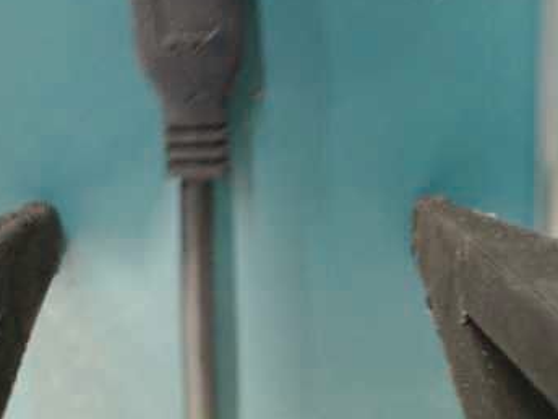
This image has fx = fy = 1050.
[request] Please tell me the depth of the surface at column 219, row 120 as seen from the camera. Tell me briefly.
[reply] The distance from the camera to the surface at column 219, row 120 is 15.2 cm.
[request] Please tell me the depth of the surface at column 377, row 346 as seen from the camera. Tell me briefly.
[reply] The distance from the camera to the surface at column 377, row 346 is 17.6 cm.
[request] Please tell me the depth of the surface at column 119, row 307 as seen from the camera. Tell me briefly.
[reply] The distance from the camera to the surface at column 119, row 307 is 17.3 cm.
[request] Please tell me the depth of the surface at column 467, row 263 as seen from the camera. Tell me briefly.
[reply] The distance from the camera to the surface at column 467, row 263 is 12.9 cm.
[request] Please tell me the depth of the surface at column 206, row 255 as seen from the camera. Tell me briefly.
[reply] The distance from the camera to the surface at column 206, row 255 is 16.7 cm.
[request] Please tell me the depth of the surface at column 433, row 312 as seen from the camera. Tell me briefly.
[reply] The distance from the camera to the surface at column 433, row 312 is 14.7 cm.
